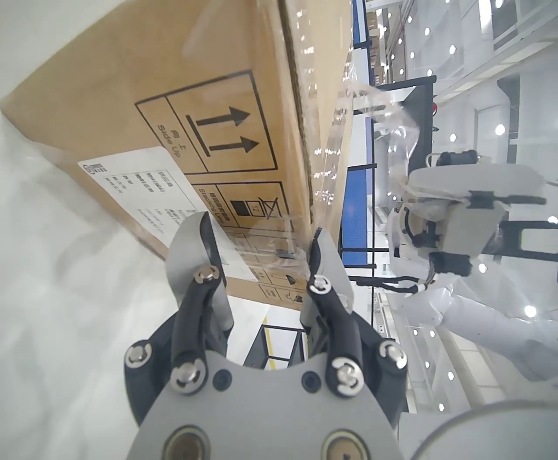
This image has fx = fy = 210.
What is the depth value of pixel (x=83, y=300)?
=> 0.14 m
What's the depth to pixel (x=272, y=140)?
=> 0.07 m
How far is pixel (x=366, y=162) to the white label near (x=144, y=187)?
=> 3.05 m
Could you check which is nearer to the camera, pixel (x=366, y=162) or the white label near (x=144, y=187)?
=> the white label near (x=144, y=187)
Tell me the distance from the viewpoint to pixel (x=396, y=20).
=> 3.69 m
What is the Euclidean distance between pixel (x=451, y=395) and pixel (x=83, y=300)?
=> 5.48 m
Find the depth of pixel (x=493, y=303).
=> 3.82 m
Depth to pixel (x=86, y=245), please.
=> 0.14 m
